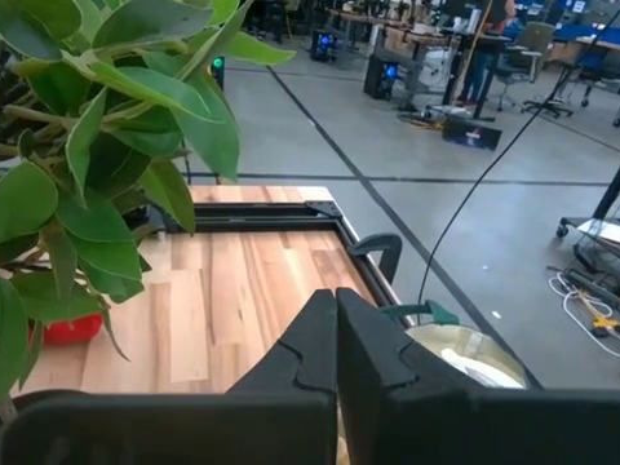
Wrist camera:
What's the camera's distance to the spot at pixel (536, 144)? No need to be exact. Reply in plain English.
The spot at pixel (536, 144) has a depth from the camera of 461 centimeters.

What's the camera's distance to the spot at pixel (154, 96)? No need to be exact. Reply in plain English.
The spot at pixel (154, 96) has a depth from the camera of 11 centimeters.

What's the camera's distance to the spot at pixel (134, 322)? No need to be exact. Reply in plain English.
The spot at pixel (134, 322) has a depth from the camera of 52 centimeters.

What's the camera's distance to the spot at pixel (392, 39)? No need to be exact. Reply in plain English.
The spot at pixel (392, 39) has a depth from the camera of 529 centimeters.

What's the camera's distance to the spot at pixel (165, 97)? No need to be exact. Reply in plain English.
The spot at pixel (165, 97) has a depth from the camera of 11 centimeters.

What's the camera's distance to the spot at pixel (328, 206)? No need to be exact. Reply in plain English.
The spot at pixel (328, 206) has a depth from the camera of 83 centimeters.

